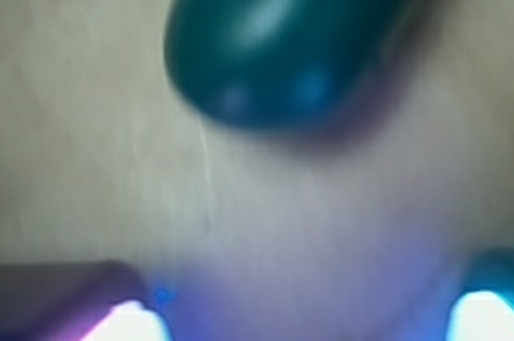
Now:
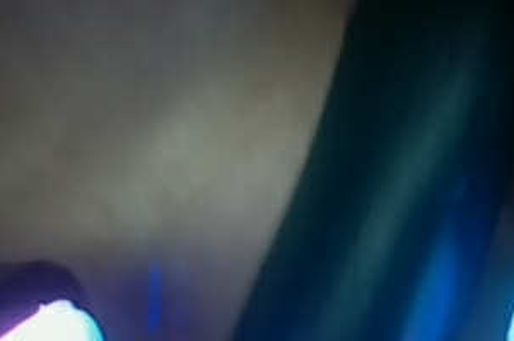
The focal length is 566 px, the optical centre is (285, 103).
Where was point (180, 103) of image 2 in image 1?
out of view
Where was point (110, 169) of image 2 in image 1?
out of view
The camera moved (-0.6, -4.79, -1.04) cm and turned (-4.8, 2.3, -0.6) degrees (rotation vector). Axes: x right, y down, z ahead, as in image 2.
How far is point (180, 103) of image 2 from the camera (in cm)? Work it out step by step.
Same point in image 1: out of view, so can't triangulate
Estimated depth ≈ 8.2 cm
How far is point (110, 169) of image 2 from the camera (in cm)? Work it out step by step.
Same point in image 1: out of view, so can't triangulate
Estimated depth ≈ 8.2 cm
